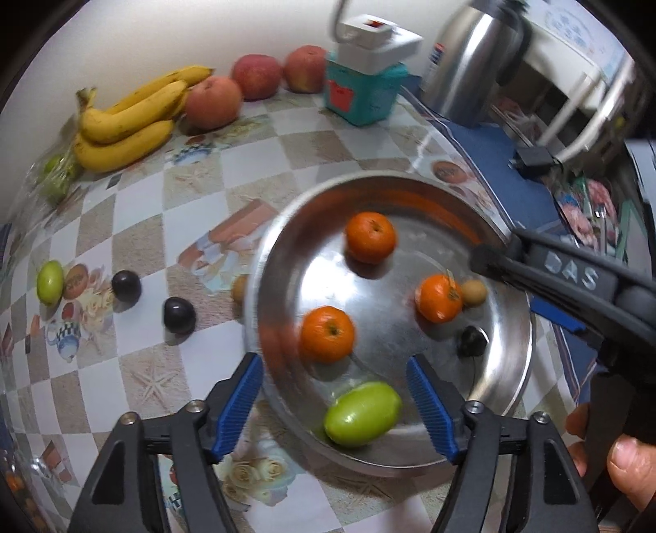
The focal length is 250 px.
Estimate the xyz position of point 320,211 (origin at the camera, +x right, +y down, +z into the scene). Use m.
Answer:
(-0.010, -0.060, 0.189)

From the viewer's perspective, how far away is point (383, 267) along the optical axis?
20.4 centimetres

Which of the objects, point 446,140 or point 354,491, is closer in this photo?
point 354,491

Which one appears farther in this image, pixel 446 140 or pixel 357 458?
pixel 446 140

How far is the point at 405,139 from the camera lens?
26.6 cm

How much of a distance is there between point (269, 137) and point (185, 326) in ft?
0.709

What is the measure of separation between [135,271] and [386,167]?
10.59 inches

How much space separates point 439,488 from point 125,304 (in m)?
0.312

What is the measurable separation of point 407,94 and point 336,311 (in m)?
0.399

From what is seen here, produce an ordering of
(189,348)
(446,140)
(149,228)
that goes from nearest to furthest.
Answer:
(189,348) < (149,228) < (446,140)

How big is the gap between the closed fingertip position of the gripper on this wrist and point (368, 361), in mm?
58

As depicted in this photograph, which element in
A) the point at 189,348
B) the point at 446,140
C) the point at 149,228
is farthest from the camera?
the point at 446,140

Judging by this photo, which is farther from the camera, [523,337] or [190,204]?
[190,204]

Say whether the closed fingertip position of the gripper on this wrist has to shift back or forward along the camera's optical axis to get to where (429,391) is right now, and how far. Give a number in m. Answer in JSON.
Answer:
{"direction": "back", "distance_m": 0.050}

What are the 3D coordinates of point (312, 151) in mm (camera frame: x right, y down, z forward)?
(-21, -145, 237)

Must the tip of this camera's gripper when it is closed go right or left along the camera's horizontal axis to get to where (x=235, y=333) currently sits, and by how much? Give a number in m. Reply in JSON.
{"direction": "left", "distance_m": 0.070}

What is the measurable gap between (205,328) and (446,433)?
0.171 meters

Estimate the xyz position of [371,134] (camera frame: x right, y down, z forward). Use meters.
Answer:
(0.047, -0.186, 0.260)

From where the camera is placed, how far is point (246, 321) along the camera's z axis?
0.479 feet

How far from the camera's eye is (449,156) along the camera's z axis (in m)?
0.267

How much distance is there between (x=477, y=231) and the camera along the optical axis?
0.671 ft

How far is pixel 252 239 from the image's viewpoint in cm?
19.8

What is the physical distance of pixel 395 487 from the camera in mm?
146

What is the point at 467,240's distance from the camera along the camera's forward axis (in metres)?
0.213

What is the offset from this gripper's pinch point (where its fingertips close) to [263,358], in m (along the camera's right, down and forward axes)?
(-0.040, 0.006, 0.010)

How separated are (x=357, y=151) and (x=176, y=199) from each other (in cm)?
19.6

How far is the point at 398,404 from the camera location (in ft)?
0.462
